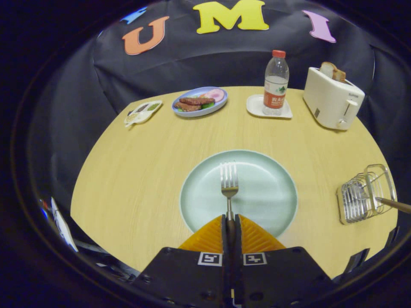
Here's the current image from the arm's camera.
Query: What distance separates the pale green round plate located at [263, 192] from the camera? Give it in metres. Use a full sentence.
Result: The z-distance from the camera to the pale green round plate located at [263, 192] is 0.229 metres.
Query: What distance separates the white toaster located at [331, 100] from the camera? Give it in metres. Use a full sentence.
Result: The z-distance from the camera to the white toaster located at [331, 100] is 0.208 metres.
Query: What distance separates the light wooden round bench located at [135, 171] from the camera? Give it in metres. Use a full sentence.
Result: The z-distance from the camera to the light wooden round bench located at [135, 171] is 0.332 metres.
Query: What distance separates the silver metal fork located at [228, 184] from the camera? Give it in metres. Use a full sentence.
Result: The z-distance from the camera to the silver metal fork located at [228, 184] is 0.189 metres.
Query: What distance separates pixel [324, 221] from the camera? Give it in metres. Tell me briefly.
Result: The z-distance from the camera to pixel [324, 221] is 0.151 metres.
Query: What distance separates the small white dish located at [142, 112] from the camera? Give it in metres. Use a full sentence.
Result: The z-distance from the camera to the small white dish located at [142, 112] is 0.518 metres.
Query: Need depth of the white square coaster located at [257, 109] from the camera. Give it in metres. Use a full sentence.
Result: The depth of the white square coaster located at [257, 109] is 0.396 metres.
